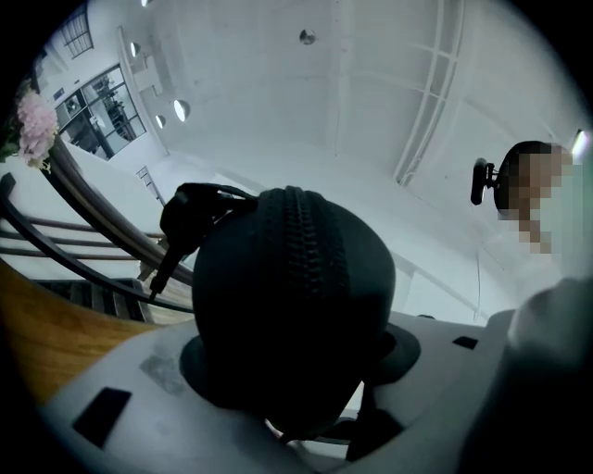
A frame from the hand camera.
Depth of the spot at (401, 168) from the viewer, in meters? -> 1.63 meters.
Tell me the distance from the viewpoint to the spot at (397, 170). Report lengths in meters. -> 1.69 meters.
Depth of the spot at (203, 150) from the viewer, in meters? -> 2.77 meters.
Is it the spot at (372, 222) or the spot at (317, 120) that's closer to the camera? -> The spot at (372, 222).
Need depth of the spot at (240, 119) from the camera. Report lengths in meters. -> 2.68 meters.
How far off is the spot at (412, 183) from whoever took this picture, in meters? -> 1.64 meters.
